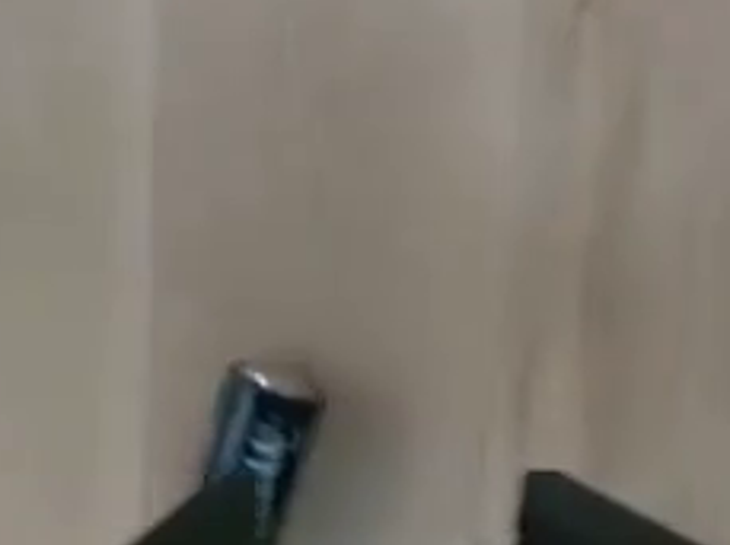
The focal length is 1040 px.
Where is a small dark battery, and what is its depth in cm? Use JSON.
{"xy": [256, 435], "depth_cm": 14.3}
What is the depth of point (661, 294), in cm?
14.1
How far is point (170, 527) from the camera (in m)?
0.089
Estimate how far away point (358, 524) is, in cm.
15.0
